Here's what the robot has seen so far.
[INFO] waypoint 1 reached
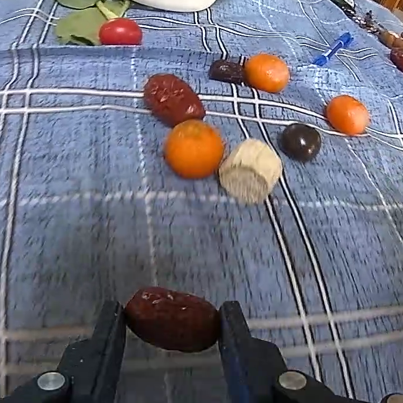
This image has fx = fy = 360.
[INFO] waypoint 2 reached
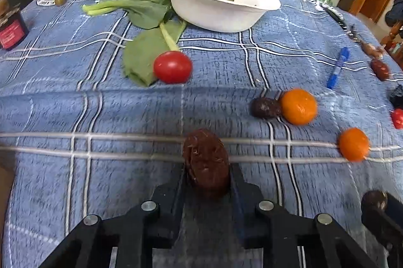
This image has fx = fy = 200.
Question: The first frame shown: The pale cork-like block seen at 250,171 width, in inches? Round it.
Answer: ~1 inch

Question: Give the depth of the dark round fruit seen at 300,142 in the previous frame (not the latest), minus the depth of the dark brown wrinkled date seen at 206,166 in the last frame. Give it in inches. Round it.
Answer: 4 inches

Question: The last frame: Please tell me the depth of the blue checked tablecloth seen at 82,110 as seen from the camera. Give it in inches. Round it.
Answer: ~6 inches

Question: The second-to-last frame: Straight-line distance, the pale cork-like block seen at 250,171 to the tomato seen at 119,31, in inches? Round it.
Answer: ~6 inches

